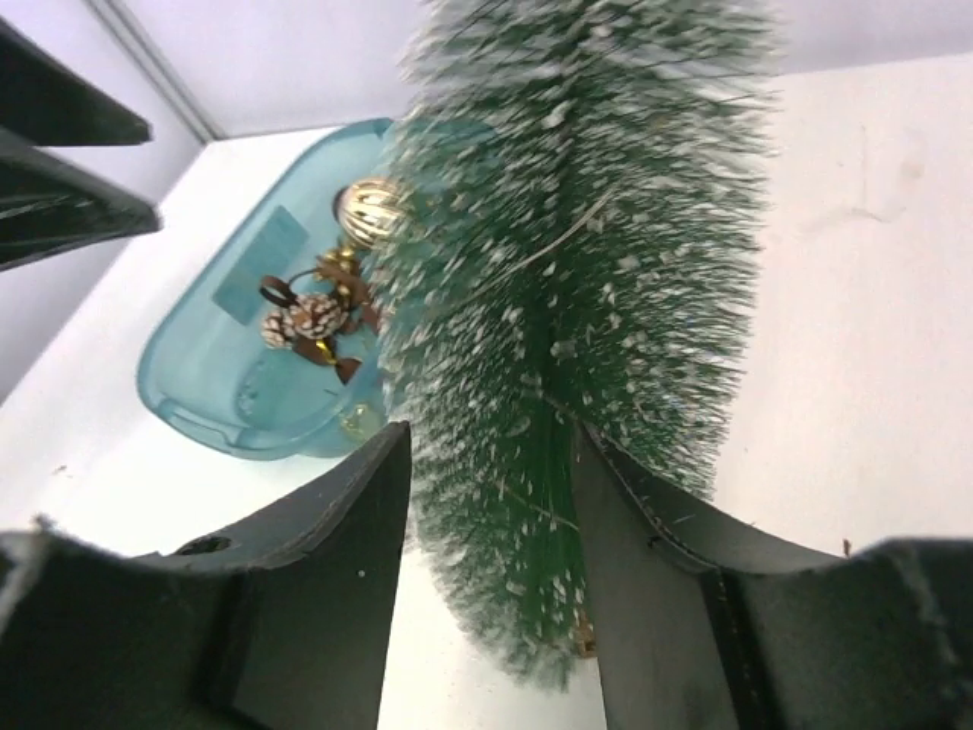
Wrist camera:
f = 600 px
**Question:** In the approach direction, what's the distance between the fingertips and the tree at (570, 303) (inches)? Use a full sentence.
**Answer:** The tree at (570, 303) lies ahead of the gripper tips, along the gripper axis, by 1.0 in.

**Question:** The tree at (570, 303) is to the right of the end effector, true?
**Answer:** yes

